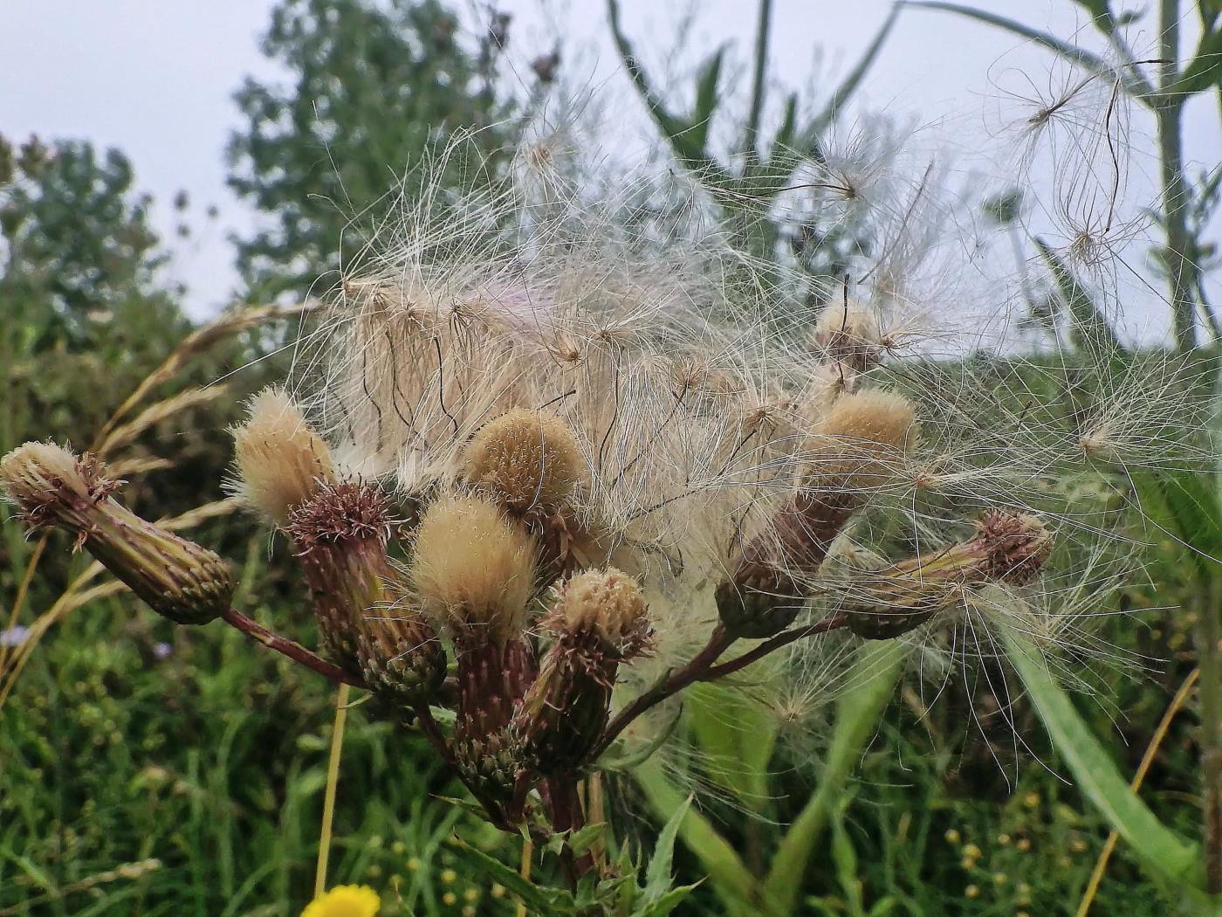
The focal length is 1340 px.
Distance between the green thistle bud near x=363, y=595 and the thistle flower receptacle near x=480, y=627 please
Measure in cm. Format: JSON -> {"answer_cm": 1.1}
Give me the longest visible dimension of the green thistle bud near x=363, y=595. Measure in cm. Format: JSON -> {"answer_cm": 2.0}
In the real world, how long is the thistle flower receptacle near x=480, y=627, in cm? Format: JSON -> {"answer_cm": 2.4}
